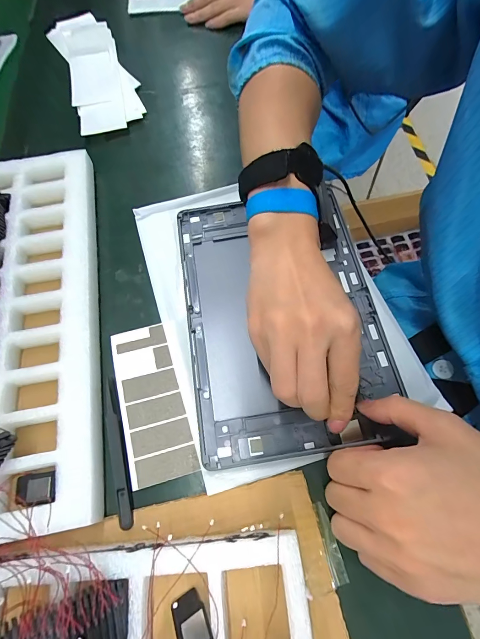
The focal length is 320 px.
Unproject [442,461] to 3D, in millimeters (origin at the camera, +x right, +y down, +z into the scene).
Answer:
(115, 81, 184)

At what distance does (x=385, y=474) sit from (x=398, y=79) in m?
0.304

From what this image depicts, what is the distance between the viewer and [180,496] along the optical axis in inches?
9.38

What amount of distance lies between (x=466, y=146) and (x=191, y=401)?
0.879 feet

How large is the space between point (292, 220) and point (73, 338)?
0.683 feet

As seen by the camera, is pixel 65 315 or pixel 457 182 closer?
pixel 457 182

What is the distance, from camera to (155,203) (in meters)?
0.347

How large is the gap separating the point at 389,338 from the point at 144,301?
231 mm

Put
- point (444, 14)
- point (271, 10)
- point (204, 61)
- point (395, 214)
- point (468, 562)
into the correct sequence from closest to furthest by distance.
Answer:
1. point (468, 562)
2. point (444, 14)
3. point (271, 10)
4. point (204, 61)
5. point (395, 214)

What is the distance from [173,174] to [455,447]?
0.372 meters

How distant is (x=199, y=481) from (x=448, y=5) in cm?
36.2

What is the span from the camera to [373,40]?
9.57 inches

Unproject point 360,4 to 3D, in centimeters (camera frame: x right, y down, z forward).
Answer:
(8.2, -21.5, 22.6)

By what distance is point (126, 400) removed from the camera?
264 millimetres

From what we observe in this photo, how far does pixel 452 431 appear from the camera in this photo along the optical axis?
20.0 cm

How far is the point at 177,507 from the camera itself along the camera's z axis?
0.234 metres

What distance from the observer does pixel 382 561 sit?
18.8 centimetres

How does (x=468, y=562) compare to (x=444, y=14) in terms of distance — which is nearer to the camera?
(x=468, y=562)

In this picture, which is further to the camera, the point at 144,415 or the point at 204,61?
the point at 204,61

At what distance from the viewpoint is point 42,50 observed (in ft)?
1.563

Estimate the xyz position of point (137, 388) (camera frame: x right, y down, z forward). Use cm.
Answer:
(-8.7, 5.8, 26.9)

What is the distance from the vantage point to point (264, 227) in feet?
0.820

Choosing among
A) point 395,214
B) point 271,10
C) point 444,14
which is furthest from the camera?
point 395,214
